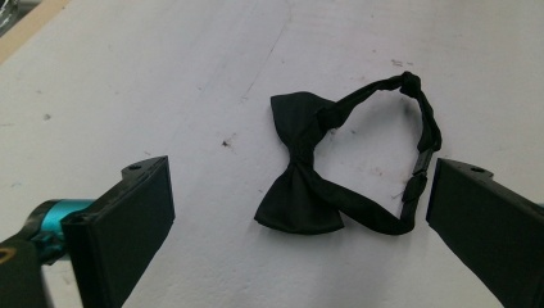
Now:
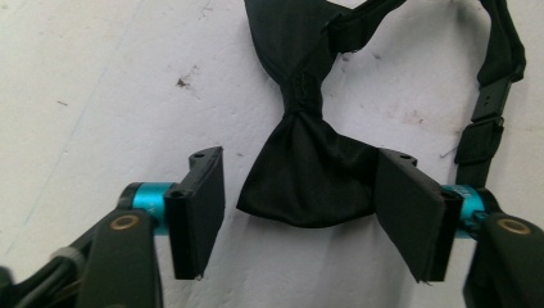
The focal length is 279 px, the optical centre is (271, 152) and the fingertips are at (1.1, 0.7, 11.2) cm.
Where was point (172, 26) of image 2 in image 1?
[221, 108]
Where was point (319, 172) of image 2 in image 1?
[307, 201]
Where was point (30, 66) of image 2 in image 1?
[128, 129]
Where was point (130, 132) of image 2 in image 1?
[189, 173]
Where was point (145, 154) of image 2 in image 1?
[198, 188]
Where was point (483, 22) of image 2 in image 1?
[419, 113]
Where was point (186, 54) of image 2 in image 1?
[229, 125]
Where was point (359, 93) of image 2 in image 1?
[341, 154]
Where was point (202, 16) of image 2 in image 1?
[240, 102]
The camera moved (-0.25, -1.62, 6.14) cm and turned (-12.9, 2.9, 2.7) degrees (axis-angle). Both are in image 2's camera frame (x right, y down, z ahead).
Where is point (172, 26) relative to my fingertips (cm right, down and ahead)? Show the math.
Same point in image 1: (221, 108)
Lens distortion: small
Without the rotation = (221, 108) rotated by (12.9, -2.9, -2.7) degrees = (199, 42)
Shift in x = 199 - 172 = 27 px
Pixels from centre = 199 - 271 = -72 px
Depth = (focal length * move right - pixels from centre * move ahead) / shift = (279 * (-0.25) - (-72) * 6.14) / 27 = (-69.75 - (-442.08)) / 27 = 372.33 / 27 = 13.8 cm
Right of the camera = (x - centre x) * depth / focal length = (172 - 271) * 13.8 / 279 = -4.9 cm
Down from the camera = (y - centre y) * depth / focal length = (26 - 152) * 13.8 / 279 = -6.2 cm
Offset = (right, down, depth) - fingertips = (-4.9, -6.2, 13.8) - (1.1, 0.7, 11.2) = (-6.0, -6.9, 2.6) cm
Between the fingers? no
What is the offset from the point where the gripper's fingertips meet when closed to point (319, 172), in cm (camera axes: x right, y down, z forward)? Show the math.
Same point in image 1: (307, 201)
Lens distortion: small
Without the rotation = (307, 201) rotated by (12.9, -2.9, -2.7) degrees = (293, 136)
Shift in y = 136 - 172 = -36 px
Pixels from centre = 136 - 152 = -16 px
Depth = (focal length * move down - pixels from centre * move ahead) / shift = (279 * (-1.62) - (-16) * 6.14) / (-36) = (-451.98 - (-98.24)) / (-36) = -353.74 / (-36) = 9.8 cm
Right of the camera = (x - centre x) * depth / focal length = (319 - 271) * 9.8 / 279 = 1.7 cm
Down from the camera = (y - centre y) * depth / focal length = (172 - 152) * 9.8 / 279 = 0.7 cm
Offset = (right, down, depth) - fingertips = (1.7, 0.7, 9.8) - (1.1, 0.7, 11.2) = (0.6, 0.0, -1.4) cm
Between the fingers? yes
